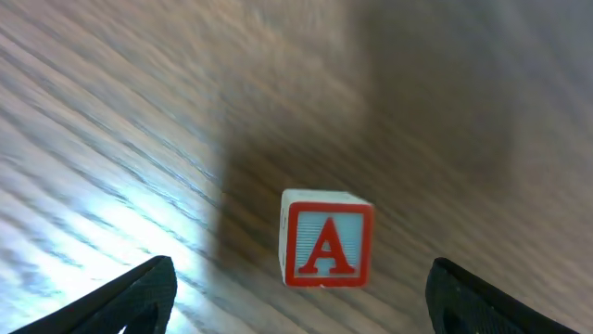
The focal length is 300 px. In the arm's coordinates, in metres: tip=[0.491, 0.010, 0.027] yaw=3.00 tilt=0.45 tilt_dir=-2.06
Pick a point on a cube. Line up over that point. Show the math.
Cube: at (326, 250)
Where the gripper would land: (293, 268)
Offset right in the image ≈ 0.011 m
Offset up in the image ≈ 0.006 m
Image right, in the arm's axes = (cos(yaw), sin(yaw)) = (cos(3.00), sin(3.00)) = (-0.990, 0.141)
Image up, in the arm's axes = (-sin(yaw), cos(yaw)) = (-0.141, -0.990)
Move = offset right × image right + offset up × image up = 0.011 × (-0.990, 0.141) + 0.006 × (-0.141, -0.990) = (-0.012, -0.004) m
New position = tip + move = (0.491, 0.010) + (-0.012, -0.004) = (0.479, 0.006) m
Distance to move = √((-0.012)² + (-0.004)²) = 0.013 m
Already lined up (within 0.02 m)? 0.013 < 0.02, so yes
